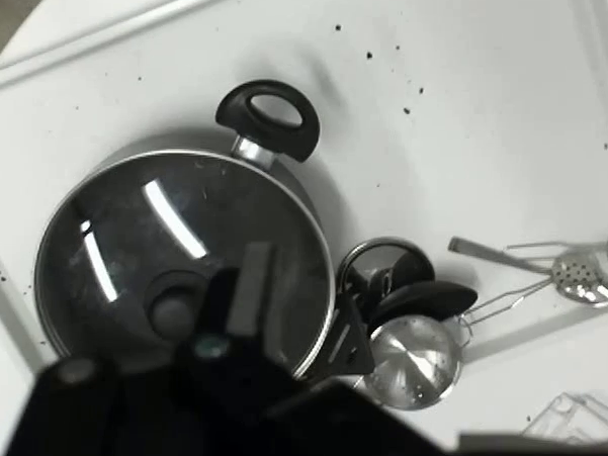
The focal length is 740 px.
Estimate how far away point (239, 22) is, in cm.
67.0
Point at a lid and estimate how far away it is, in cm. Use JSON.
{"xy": [138, 248], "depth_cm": 64.9}
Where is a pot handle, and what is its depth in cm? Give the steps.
Pixel: (239, 111)
Opposite edges: (230, 92), (318, 140)
Apparent size = sqrt((318 - 230)^2 + (140 - 92)^2) = 100 px
True size ≈ 7.8 cm
Depth = focal length * true size / apparent size = 740 * 7.8 / 100 = 57.7 cm
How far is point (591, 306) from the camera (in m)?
0.723
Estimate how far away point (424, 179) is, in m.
0.719
